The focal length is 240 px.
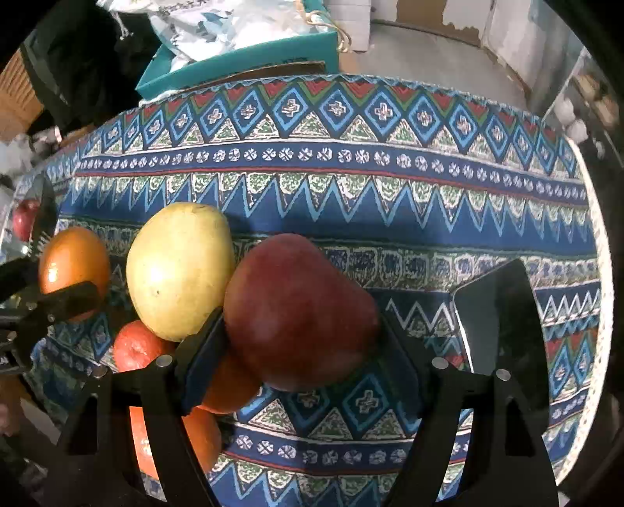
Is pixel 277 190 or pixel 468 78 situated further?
pixel 468 78

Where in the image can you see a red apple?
(23, 218)

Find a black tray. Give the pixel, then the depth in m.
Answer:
[495,312], 0.117 m

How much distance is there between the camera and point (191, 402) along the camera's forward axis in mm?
61

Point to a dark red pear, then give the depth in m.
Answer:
(300, 312), 0.079 m

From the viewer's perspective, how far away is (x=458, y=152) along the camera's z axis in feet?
0.491

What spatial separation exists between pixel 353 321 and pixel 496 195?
0.164m

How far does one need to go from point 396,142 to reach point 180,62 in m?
0.465

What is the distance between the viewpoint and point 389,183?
0.158 metres

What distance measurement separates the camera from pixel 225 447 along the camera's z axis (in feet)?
0.387

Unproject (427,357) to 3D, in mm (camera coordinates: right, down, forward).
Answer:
(45, 38, 72)

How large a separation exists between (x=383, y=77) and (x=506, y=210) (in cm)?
15.2

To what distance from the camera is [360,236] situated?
15.4 centimetres

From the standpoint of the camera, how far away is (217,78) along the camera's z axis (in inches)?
11.73

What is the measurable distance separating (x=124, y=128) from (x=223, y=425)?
31.0 centimetres

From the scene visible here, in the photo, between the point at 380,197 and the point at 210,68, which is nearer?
the point at 380,197

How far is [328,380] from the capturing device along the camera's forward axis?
0.290 ft

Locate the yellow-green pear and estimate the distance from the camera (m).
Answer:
(180, 268), 0.100 m

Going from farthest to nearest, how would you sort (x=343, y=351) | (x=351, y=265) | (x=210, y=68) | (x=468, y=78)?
(x=468, y=78) → (x=210, y=68) → (x=351, y=265) → (x=343, y=351)

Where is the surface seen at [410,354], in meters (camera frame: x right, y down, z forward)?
(0.039, 0.036, 0.074)

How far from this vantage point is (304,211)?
0.534 feet
